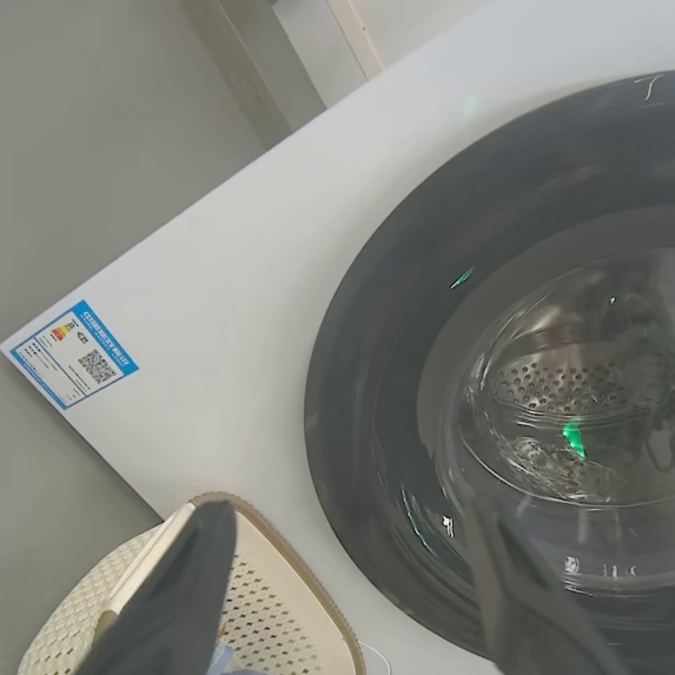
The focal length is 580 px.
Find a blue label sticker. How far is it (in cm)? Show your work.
Pixel: (75, 361)
Edge pixels: (48, 323), (96, 391)
Size in pixels = √((96 − 48)² + (391 − 323)²) = 83 px
Real size ≈ 6.4 cm
Depth = focal length × real size ÷ size in pixels = 580 × 6.4 ÷ 83 = 44.7 cm
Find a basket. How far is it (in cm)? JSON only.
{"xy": [290, 637], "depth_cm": 58.6}
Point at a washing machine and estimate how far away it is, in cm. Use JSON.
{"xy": [652, 280], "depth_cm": 37.6}
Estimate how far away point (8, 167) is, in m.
0.574
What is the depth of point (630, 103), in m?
0.289
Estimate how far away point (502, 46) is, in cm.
29.9
